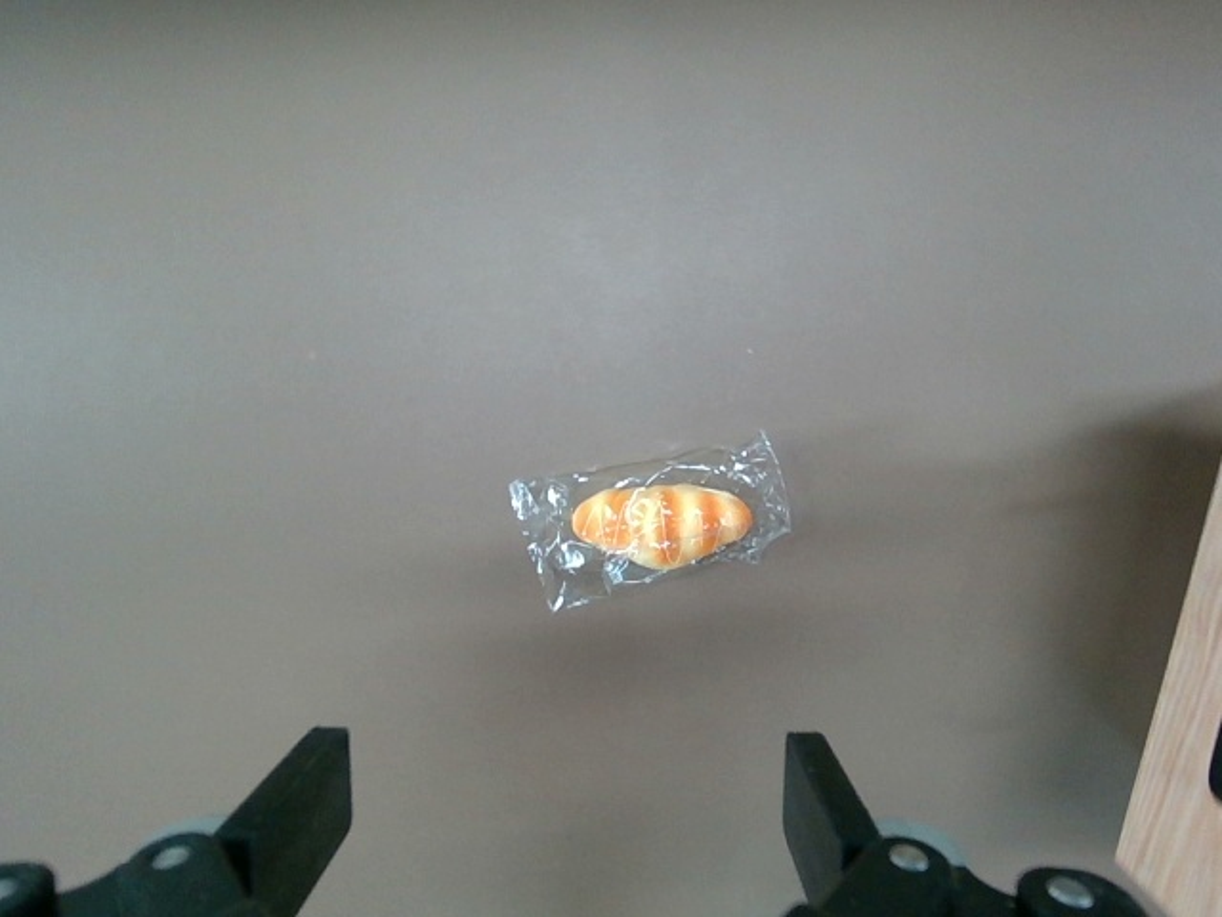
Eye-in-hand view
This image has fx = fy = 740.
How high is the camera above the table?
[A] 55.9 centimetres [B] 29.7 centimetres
A
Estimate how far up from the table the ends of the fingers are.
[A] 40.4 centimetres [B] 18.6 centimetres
A
